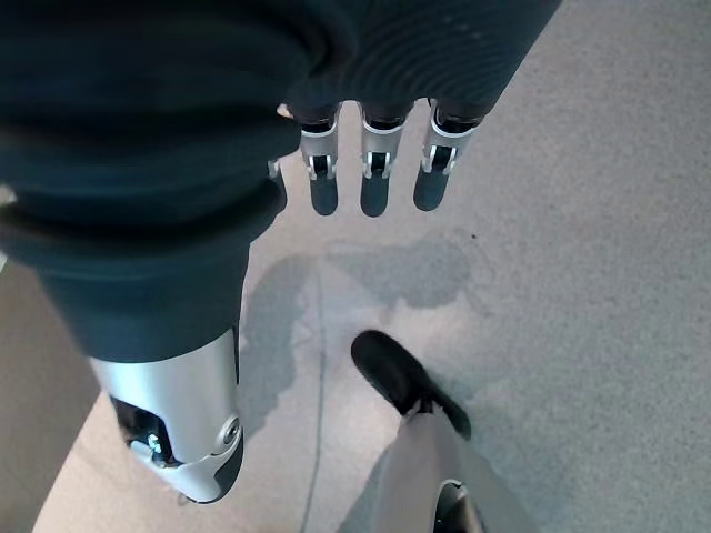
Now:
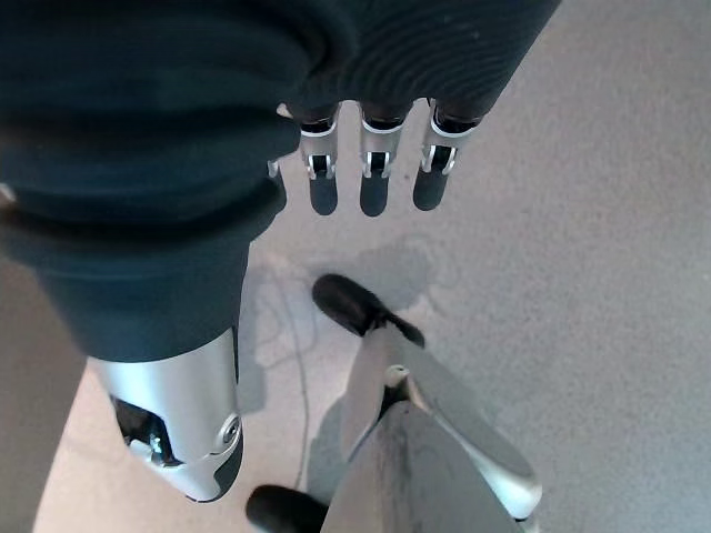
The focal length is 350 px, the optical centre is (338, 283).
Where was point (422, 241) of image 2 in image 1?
[484, 314]
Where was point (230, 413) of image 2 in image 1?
on the gripper
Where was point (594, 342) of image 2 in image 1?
[670, 471]
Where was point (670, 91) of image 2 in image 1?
out of view
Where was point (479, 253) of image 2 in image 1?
[549, 340]
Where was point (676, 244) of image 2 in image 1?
out of view
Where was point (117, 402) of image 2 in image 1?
on the gripper
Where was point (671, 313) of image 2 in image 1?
out of view
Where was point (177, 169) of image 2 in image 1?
on the gripper
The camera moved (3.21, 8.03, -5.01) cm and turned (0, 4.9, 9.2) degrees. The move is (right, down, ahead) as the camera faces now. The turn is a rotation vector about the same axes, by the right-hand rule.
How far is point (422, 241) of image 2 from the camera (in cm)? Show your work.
Match in image 1: (484, 314)
Lens distortion: small
Without the rotation = (484, 314) rotated by (0, -4.9, -9.2) degrees = (453, 292)
Parallax in y = 292 - 241 = 51 px
Pixels from centre = 292 - 283 = 9 px
Depth = (focal length * move down - pixels from centre * move ahead) / parallax = (350 * 8.03 - 9 * (-5.01)) / 51 = (2810.5 - (-45.09)) / 51 = 2855.59 / 51 = 56.0 cm
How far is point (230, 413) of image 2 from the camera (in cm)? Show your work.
Match in image 1: it moves with the camera, so can't triangulate
Depth by eye: about 11.9 cm
